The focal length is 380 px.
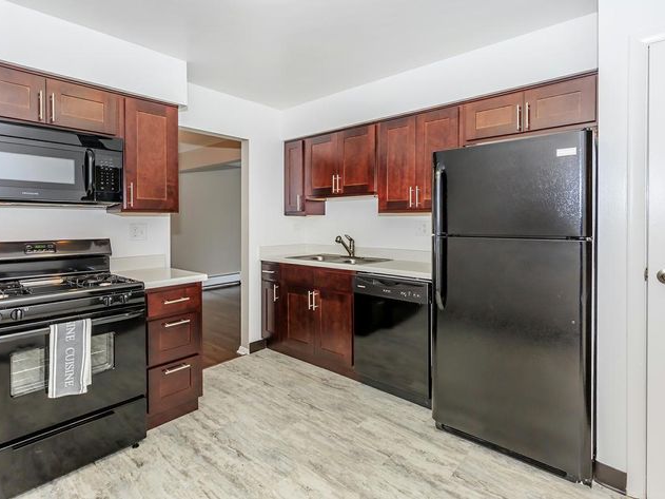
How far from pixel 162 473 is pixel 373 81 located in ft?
10.5

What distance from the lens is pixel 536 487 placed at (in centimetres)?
192

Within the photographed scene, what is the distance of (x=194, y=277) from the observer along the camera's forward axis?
2.63 m

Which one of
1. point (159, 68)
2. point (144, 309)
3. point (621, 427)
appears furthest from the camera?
point (159, 68)

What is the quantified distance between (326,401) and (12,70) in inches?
112

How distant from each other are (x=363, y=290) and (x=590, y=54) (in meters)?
2.11

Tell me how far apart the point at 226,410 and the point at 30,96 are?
2.29 meters

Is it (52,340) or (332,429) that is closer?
(52,340)

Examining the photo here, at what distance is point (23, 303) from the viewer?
1848mm

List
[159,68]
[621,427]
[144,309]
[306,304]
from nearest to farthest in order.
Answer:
[621,427]
[144,309]
[159,68]
[306,304]

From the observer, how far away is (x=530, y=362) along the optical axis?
2.04 m

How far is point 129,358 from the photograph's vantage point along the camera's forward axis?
7.35 ft

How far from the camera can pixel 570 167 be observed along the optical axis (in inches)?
75.0

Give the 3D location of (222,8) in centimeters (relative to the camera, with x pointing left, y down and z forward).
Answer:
(63, -138, 221)

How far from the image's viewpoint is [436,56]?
2.84 m

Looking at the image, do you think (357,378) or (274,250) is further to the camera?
(274,250)

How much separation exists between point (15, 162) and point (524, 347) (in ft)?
9.72

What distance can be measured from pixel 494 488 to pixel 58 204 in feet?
9.57

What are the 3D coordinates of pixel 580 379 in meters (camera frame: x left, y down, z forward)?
(-1.23, 0.64, 1.90)

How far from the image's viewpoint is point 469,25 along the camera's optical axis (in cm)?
240

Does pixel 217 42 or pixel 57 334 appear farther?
pixel 217 42

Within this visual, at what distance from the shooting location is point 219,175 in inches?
294

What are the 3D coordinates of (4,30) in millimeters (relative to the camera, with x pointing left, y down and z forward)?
(1792, -1199, 2104)
